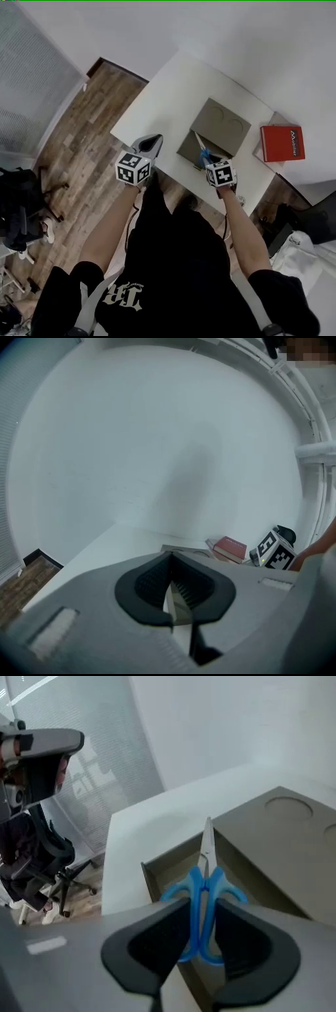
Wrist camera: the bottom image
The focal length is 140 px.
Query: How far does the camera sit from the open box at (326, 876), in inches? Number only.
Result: 3.8
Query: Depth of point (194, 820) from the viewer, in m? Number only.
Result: 0.321
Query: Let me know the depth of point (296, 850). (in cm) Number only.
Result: 13.1
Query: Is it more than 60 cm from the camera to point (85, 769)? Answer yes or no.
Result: Yes
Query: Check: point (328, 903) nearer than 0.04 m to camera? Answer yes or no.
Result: No
